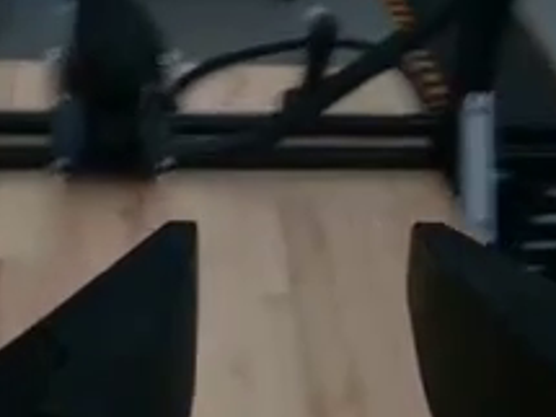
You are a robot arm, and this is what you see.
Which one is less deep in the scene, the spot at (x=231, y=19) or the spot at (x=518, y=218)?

The spot at (x=518, y=218).

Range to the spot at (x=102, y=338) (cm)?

About 7.3 cm.

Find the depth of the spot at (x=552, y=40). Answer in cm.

About 289.8 cm.

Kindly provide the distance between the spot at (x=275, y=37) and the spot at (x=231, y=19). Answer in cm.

About 16.2 cm.

